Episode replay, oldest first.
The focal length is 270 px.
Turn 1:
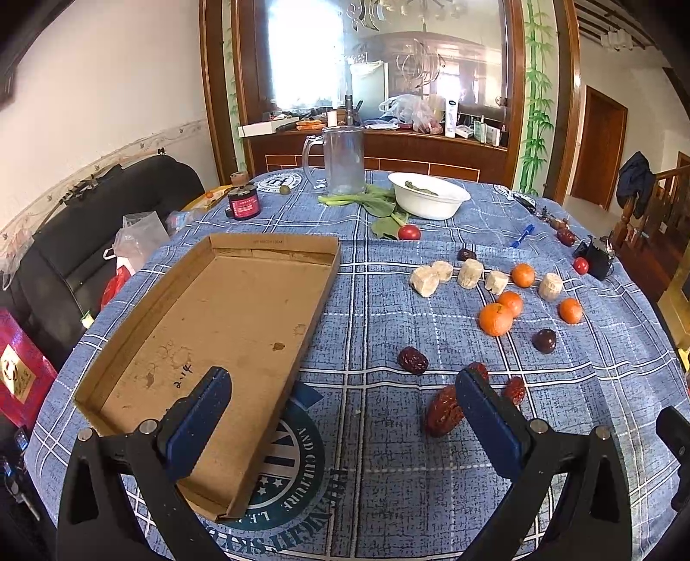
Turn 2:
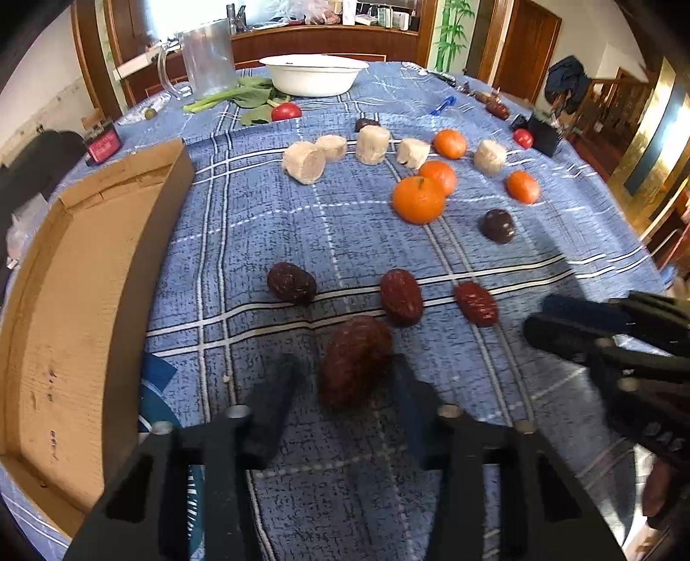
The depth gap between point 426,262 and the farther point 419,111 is 0.122 metres.
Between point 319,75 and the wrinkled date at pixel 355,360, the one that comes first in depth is the wrinkled date at pixel 355,360.
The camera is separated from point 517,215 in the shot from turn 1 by 0.469 metres.
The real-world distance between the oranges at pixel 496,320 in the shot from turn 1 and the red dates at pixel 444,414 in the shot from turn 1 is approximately 0.118 metres.
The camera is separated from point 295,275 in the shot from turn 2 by 0.138 metres.
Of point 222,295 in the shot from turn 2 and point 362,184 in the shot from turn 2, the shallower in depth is point 222,295 in the shot from turn 2.
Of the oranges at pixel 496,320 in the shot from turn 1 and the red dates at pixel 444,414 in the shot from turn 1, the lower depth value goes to the red dates.
